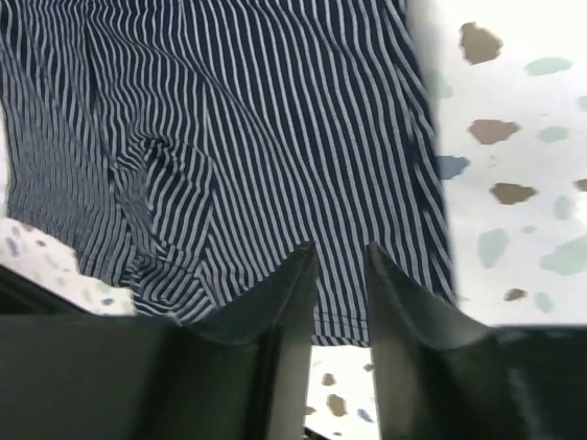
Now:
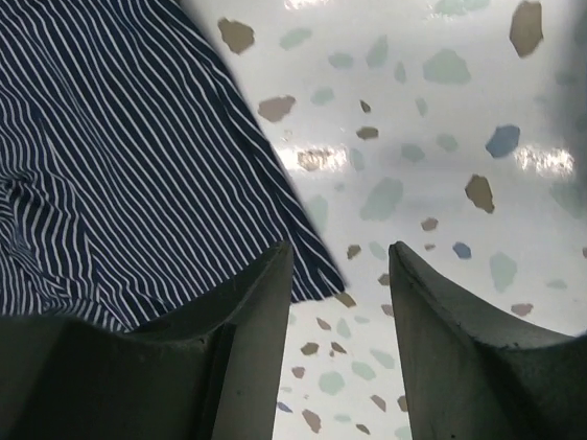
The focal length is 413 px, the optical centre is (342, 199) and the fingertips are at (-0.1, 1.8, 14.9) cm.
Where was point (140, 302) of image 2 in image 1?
[239, 293]
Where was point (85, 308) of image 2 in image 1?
[180, 278]
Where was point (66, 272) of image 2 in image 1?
[176, 240]
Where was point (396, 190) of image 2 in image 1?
out of view
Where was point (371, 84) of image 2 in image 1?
out of view
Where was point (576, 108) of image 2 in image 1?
out of view
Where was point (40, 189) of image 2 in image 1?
[178, 157]
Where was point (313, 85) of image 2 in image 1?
[548, 119]
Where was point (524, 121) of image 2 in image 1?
out of view
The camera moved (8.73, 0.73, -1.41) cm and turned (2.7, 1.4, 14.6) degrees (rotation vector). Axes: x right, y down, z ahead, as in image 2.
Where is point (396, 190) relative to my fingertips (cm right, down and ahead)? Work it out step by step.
Match in image 1: out of view, so can't triangulate
Depth by eye ~ 20.1 cm
Right of the camera = (x - centre x) * depth / focal length = (396 - 342) * 20.1 / 413 = 2.6 cm
Down from the camera = (y - centre y) * depth / focal length = (190 - 199) * 20.1 / 413 = -0.4 cm
From the fingertips = (right, down, depth) - fingertips = (2.6, -0.4, 20.1) - (-0.1, 1.8, 14.9) = (2.7, -2.2, 5.2) cm
Between the fingers? no
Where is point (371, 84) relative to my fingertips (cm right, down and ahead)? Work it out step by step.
Match in image 1: out of view, so can't triangulate
Depth by eye ~ 18.6 cm
Right of the camera = (x - centre x) * depth / focal length = (371 - 342) * 18.6 / 413 = 1.3 cm
Down from the camera = (y - centre y) * depth / focal length = (84 - 199) * 18.6 / 413 = -5.2 cm
From the fingertips = (right, down, depth) - fingertips = (1.3, -5.2, 18.6) - (-0.1, 1.8, 14.9) = (1.4, -7.0, 3.7) cm
Between the fingers? no
